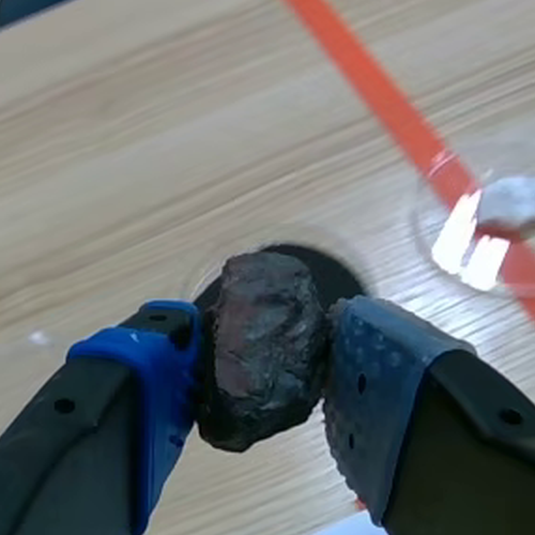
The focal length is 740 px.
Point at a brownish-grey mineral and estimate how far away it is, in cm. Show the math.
Position in the image: (263, 380)
Opposite edges: (255, 442), (277, 254)
Span in pixels = √((277 − 255)² + (442 − 254)²) = 189 px
Real span ≈ 3.3 cm
Distance from the camera = focal length × real span / span in pixels = 740 × 3.3 / 189 = 12.9 cm
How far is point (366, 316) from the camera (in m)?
0.12
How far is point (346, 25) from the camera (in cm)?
42.6
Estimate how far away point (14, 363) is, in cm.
35.0
